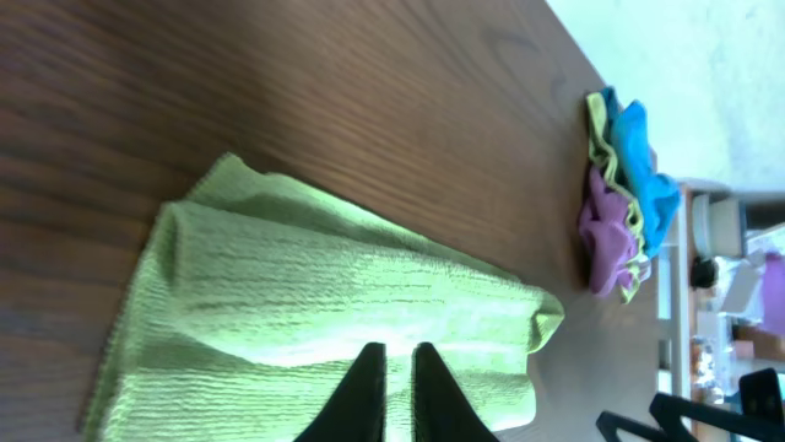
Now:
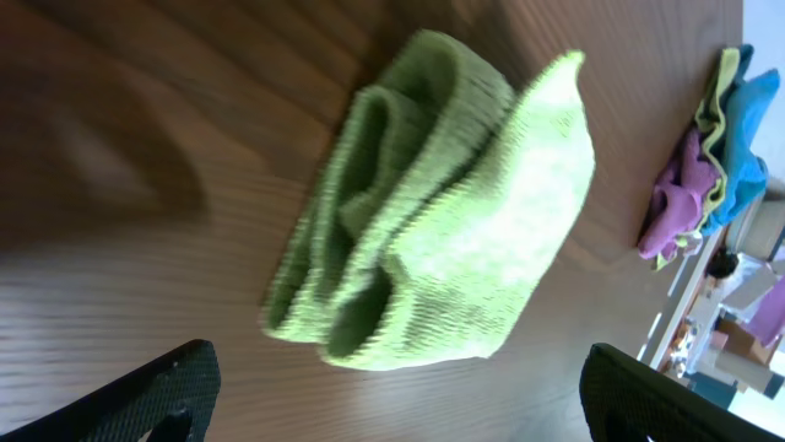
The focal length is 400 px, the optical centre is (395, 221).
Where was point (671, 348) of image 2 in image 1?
[694, 374]
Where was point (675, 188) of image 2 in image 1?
[596, 224]
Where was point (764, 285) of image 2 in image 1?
[751, 281]
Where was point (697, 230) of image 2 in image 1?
[640, 253]
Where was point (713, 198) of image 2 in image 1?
[632, 222]
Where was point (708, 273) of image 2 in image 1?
[695, 285]
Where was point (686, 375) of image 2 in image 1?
[727, 398]
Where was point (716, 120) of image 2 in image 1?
[607, 154]
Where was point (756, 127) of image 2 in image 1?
[644, 149]
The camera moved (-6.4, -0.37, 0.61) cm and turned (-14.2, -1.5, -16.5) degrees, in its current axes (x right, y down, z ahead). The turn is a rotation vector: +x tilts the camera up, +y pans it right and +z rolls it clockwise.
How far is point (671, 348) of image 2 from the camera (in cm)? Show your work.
In image 1: (694, 374)
Lens distortion: small
Without the rotation = (694, 374) rotated by (14.2, 1.5, 16.5) degrees = (646, 344)
Parallax in x = 646 - 671 = -25 px
Pixels from centre = 646 - 395 = 251 px
Depth = (focal length · move right - pixels from centre · move ahead) / parallax = (400 · (-6.4) - 251 · 0.61) / (-25) = (-2560 - 153.11) / (-25) = -2713.11 / (-25) = 108.5 cm
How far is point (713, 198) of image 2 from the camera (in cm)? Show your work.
In image 1: (632, 222)
Lens distortion: small
Without the rotation = (632, 222) rotated by (14.2, 1.5, 16.5) degrees = (653, 193)
Parallax in x = 653 - 713 = -60 px
Pixels from centre = 653 - 395 = 258 px
Depth = (focal length · move right - pixels from centre · move ahead) / parallax = (400 · (-6.4) - 258 · 0.61) / (-60) = (-2560 - 157.38) / (-60) = -2717.38 / (-60) = 45.3 cm
